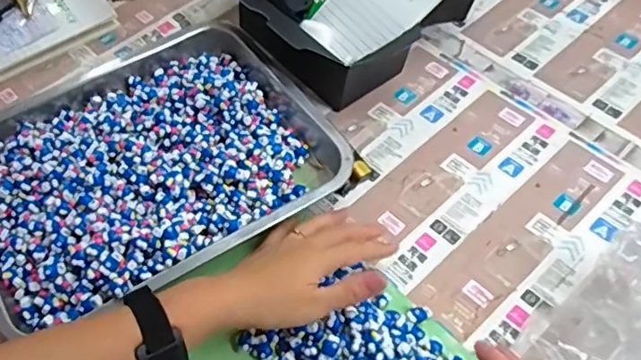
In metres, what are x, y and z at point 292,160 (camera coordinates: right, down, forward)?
(-0.030, -0.019, 0.541)

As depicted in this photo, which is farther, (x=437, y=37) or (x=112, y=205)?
(x=437, y=37)

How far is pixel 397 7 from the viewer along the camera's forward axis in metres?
0.595

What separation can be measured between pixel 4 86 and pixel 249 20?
30.9 centimetres

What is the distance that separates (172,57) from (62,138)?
165 mm

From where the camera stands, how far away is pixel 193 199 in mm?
500

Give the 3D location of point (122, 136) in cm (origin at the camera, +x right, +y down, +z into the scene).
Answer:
(-19.9, -4.5, 51.5)

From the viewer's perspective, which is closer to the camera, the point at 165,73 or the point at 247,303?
the point at 247,303

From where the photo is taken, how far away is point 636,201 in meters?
0.572

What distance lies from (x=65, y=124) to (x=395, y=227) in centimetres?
34.9

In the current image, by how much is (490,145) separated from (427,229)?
0.411ft

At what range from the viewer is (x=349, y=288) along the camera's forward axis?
409 millimetres

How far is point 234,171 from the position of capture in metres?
0.505

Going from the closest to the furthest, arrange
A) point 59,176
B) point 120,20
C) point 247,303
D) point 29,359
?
point 29,359, point 247,303, point 59,176, point 120,20

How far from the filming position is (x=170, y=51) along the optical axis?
60.0 cm

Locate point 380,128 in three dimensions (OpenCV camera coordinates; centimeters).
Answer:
(5.9, -5.4, 59.8)

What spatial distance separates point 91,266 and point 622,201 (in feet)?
1.618

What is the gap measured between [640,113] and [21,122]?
25.40 inches

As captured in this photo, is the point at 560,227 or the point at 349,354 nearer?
the point at 349,354

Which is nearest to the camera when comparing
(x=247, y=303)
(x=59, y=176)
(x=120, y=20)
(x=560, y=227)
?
(x=247, y=303)

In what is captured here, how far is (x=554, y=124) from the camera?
62.0 cm

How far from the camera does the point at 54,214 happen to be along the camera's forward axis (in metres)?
0.449

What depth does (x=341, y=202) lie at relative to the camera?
0.538 metres
